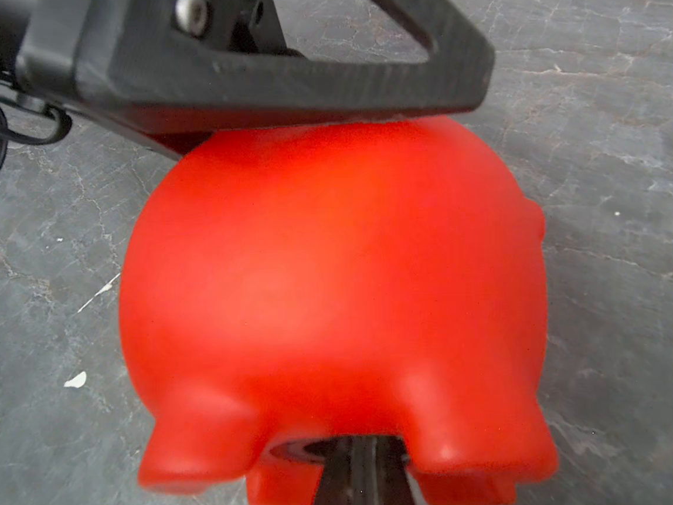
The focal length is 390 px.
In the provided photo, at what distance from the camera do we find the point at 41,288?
0.764 feet

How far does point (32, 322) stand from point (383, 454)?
0.22 m

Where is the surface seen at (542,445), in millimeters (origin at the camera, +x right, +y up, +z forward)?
(38, -33, 72)

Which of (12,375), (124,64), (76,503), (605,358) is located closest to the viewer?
(124,64)

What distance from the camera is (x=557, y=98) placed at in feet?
0.70

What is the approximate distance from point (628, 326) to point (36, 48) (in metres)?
0.19

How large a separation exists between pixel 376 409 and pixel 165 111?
0.212 feet

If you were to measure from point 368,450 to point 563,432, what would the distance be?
90 millimetres

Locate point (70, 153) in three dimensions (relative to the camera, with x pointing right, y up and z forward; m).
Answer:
(-0.198, 0.070, 0.302)

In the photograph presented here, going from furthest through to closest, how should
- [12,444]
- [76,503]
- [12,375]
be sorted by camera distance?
[12,375] → [12,444] → [76,503]

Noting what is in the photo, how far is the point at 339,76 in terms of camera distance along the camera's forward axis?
3.14 inches

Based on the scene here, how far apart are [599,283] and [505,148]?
0.08 metres

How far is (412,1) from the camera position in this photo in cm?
8.1

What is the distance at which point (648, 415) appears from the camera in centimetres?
13.0

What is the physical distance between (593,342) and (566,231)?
0.158 ft

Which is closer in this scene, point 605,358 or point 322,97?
point 322,97

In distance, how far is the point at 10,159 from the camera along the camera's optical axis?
1.043 feet

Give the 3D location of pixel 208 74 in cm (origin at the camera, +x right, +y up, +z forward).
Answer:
(-2.4, 3.1, 7.2)

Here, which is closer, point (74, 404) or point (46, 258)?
point (74, 404)

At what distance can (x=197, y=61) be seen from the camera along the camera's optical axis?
72 mm

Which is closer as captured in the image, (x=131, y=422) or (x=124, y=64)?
(x=124, y=64)

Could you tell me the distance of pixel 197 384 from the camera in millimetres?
81

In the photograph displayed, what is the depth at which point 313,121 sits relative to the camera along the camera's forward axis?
3.30 inches
